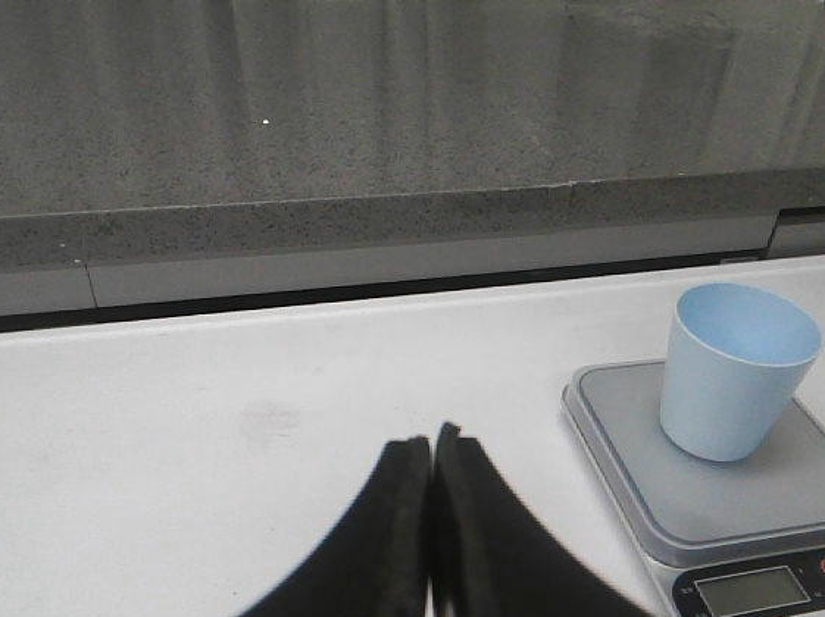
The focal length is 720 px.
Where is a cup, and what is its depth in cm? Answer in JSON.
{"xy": [731, 372], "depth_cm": 37.0}
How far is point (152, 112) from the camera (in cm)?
66.1
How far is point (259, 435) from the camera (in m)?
0.473
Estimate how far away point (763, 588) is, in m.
0.373
